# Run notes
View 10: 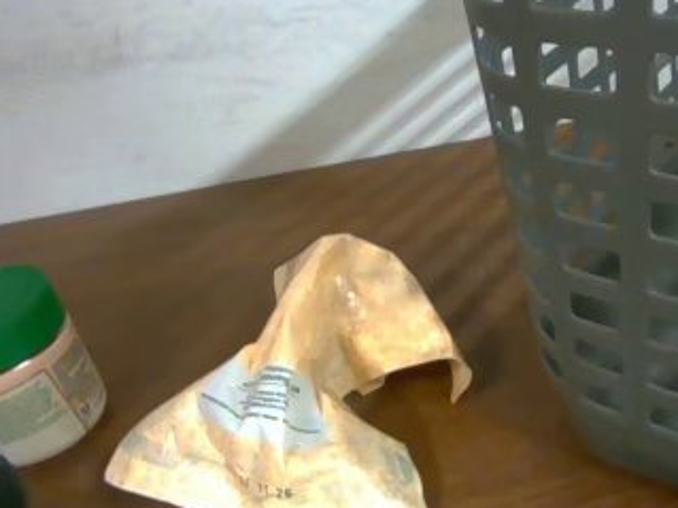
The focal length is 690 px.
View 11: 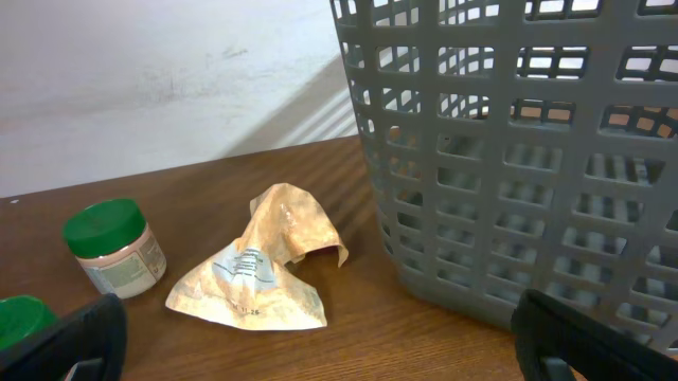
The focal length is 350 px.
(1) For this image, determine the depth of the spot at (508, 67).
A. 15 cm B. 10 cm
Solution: A. 15 cm
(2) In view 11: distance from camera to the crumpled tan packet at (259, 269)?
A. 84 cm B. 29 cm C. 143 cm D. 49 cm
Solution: B. 29 cm
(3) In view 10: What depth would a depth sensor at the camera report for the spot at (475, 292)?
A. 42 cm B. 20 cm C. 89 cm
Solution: A. 42 cm
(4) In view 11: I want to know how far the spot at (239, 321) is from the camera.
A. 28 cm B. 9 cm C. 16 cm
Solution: A. 28 cm
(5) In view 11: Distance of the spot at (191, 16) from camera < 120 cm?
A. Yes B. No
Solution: A. Yes
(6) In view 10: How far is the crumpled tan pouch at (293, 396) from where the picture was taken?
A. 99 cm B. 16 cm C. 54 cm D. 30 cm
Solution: D. 30 cm
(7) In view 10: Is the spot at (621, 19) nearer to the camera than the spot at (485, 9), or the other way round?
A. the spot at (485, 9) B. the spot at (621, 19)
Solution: B. the spot at (621, 19)
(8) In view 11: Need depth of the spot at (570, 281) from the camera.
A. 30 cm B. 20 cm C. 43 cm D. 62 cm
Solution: B. 20 cm
